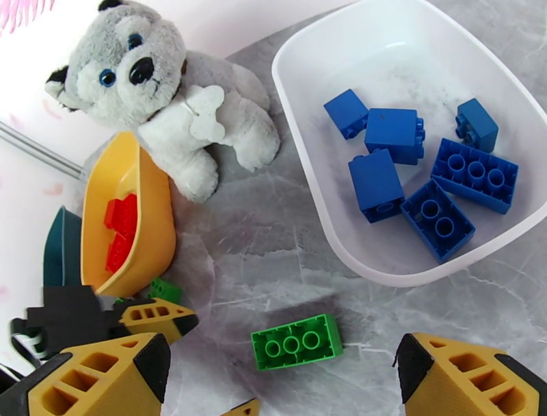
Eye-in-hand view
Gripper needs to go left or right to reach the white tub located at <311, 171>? right
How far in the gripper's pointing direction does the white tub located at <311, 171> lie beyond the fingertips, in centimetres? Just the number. 11.0
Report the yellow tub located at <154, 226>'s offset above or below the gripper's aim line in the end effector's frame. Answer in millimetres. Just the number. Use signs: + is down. 60
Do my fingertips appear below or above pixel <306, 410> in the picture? Above
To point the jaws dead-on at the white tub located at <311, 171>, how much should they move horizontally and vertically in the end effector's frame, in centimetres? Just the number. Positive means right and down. 1.7, -2.5
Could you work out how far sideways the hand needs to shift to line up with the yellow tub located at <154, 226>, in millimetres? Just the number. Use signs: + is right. -135
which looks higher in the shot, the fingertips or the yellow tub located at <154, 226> The yellow tub located at <154, 226>
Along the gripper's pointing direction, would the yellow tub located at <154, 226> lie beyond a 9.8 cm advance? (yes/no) Yes
